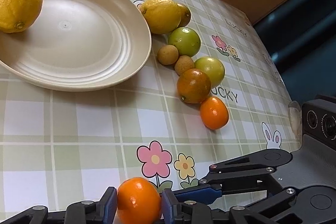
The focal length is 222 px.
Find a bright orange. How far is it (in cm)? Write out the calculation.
Position in the image: (214, 112)
Opposite edges: (205, 99), (222, 127)
Apparent size = √((222 - 205)² + (127 - 99)²) = 33 px
Physical size ≈ 4.0 cm
Depth = focal length · physical size / apparent size = 222 · 4.0 / 33 = 26.9 cm
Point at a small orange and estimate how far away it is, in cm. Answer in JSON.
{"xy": [138, 204], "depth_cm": 15.2}
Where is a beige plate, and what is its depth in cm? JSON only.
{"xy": [84, 86], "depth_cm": 17.6}
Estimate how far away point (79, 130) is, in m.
0.189
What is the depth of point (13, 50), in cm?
17.3
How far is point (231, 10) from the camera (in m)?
0.556
